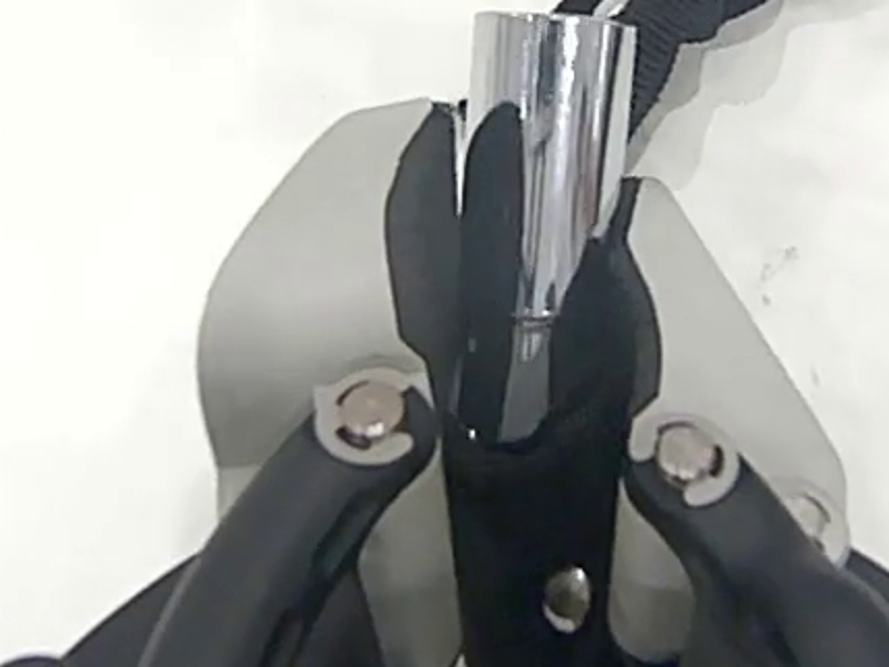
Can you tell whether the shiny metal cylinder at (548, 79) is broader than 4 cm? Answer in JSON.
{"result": false}

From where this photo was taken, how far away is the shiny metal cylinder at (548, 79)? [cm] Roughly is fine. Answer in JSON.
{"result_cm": 12}

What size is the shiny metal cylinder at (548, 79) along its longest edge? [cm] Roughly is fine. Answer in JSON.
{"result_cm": 5}

